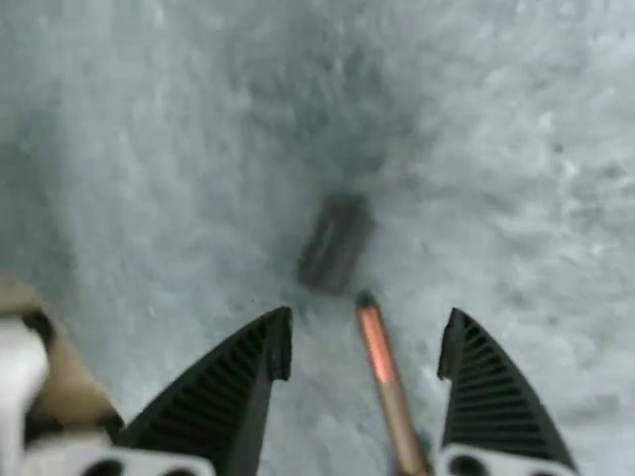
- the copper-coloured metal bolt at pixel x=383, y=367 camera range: 17.1 centimetres
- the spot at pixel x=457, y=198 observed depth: 17.5 centimetres
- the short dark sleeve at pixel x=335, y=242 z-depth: 16.5 centimetres
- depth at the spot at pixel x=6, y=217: 18.1 centimetres
